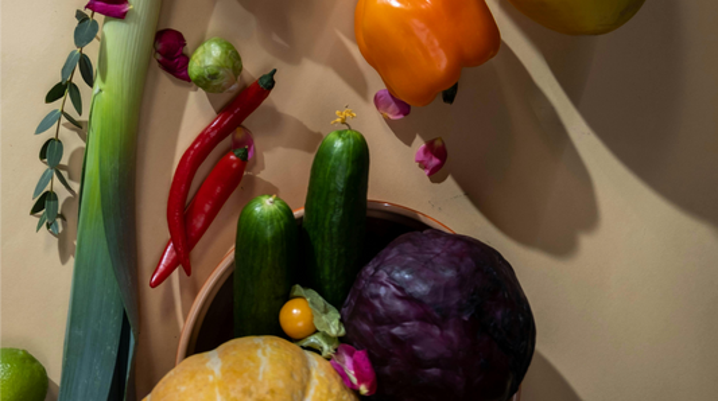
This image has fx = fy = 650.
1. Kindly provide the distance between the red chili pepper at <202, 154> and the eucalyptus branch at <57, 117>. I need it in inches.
About 4.1 in apart.
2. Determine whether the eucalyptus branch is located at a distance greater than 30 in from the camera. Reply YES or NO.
NO
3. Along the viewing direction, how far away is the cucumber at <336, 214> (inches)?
Estimated at 16.7 in.
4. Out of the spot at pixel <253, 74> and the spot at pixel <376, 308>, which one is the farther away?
I think the spot at pixel <253, 74>.
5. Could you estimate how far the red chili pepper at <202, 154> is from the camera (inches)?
The red chili pepper at <202, 154> sits about 18.6 in away.
